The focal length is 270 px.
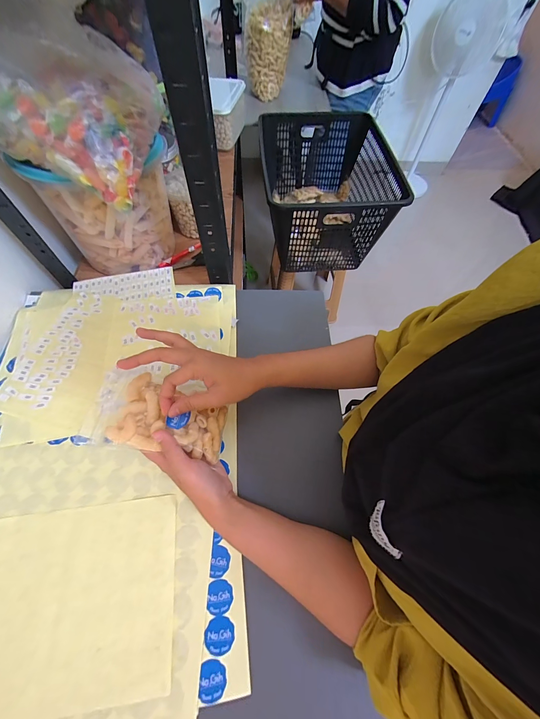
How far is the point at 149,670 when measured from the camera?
253 mm

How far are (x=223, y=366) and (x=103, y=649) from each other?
11.42 inches

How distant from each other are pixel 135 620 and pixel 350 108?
1.785 metres

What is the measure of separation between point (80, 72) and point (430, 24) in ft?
7.102

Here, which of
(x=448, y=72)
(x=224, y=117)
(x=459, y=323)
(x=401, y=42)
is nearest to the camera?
(x=459, y=323)

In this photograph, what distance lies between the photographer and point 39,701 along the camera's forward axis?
0.792ft

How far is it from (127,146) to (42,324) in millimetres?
285

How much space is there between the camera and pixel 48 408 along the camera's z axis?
35.7 cm

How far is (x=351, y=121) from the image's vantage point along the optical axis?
1.070 meters

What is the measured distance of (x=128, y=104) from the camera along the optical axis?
33.1cm

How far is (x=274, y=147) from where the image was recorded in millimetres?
1119

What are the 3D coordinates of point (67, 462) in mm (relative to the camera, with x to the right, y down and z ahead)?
(-248, 127, 329)

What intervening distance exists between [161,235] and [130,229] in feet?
0.215

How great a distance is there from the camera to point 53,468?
12.84 inches

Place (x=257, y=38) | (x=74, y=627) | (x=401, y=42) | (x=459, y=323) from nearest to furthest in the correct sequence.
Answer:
(x=459, y=323) → (x=74, y=627) → (x=257, y=38) → (x=401, y=42)

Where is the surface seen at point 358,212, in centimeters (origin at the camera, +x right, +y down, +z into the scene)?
(26.6, -44.6, 81.4)

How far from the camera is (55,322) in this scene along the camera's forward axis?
417mm

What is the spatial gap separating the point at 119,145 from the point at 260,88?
1.234 metres

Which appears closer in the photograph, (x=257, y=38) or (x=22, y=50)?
(x=22, y=50)

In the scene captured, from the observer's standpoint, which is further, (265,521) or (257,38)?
(257,38)

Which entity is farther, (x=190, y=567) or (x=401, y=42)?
(x=401, y=42)

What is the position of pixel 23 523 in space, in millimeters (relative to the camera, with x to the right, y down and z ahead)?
(-273, 182, 298)

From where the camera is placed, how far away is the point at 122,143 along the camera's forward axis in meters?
0.328
